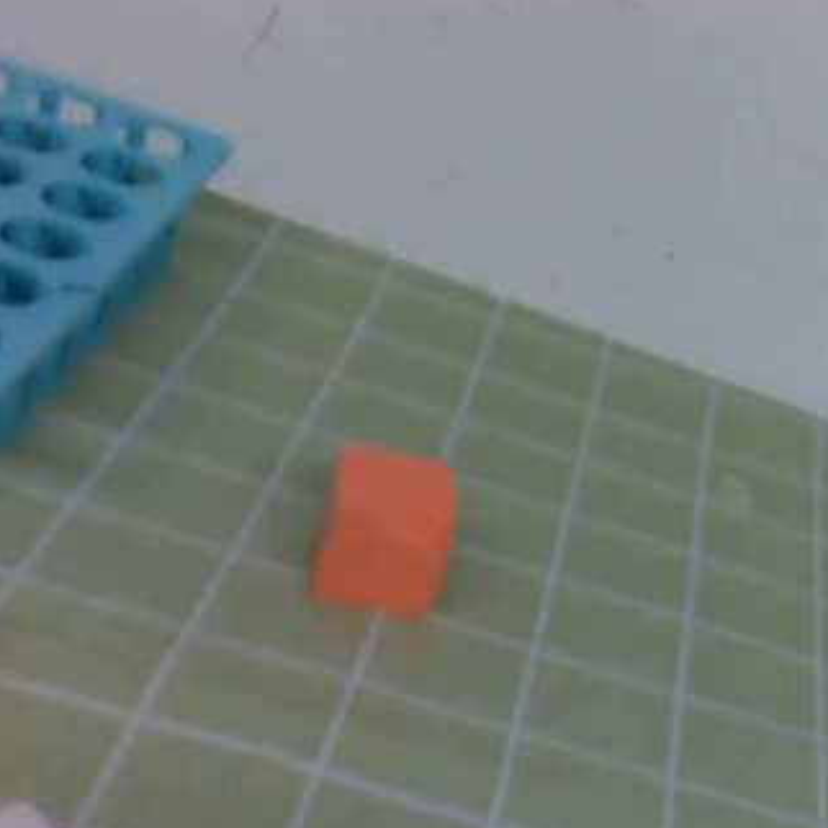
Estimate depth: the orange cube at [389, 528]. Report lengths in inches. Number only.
18
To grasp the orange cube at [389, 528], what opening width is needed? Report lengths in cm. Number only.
4
